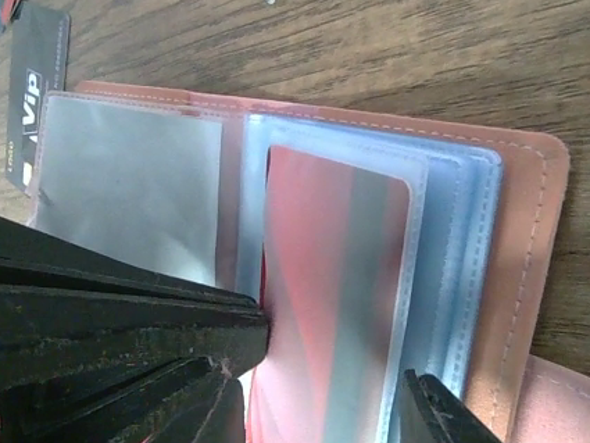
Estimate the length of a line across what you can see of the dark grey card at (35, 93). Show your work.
True span ≈ 7.9 cm
Edge pixels: (28, 184), (42, 7)
Span in pixels = sqrt((42 - 28)^2 + (184 - 7)^2) = 178 px
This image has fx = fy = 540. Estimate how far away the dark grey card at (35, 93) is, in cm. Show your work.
Distance = focal length * true span / span in pixels = 540 * 7.9 / 178 = 24.0 cm
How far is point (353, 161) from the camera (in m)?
0.107
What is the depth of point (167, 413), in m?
0.132
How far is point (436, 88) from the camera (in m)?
0.112
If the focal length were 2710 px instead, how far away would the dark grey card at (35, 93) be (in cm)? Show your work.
Distance = focal length * true span / span in pixels = 2710 * 7.9 / 178 = 120.3 cm
